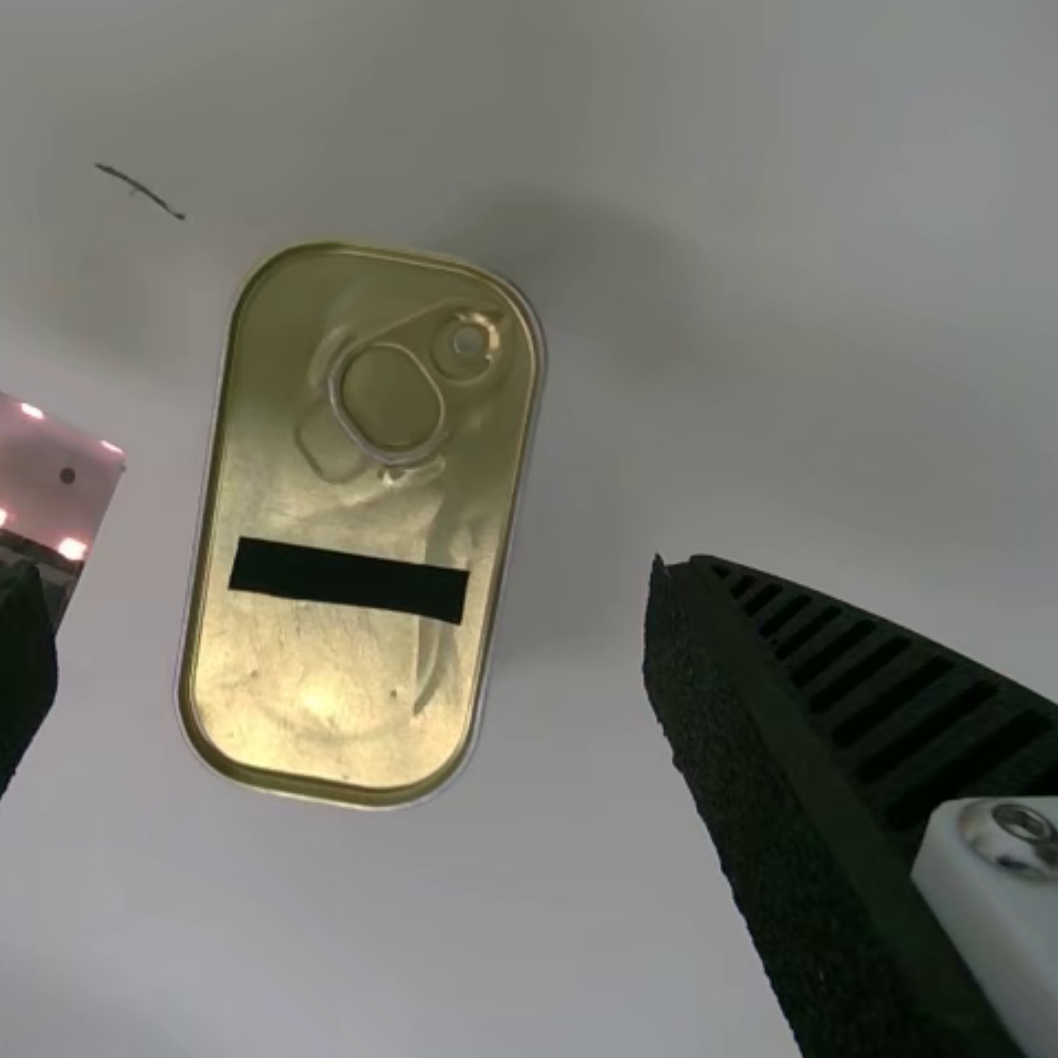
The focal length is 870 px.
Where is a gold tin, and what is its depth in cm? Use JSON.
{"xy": [382, 369], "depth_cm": 19.8}
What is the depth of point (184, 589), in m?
0.21
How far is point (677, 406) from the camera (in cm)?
20.3
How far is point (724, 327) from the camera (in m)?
0.20
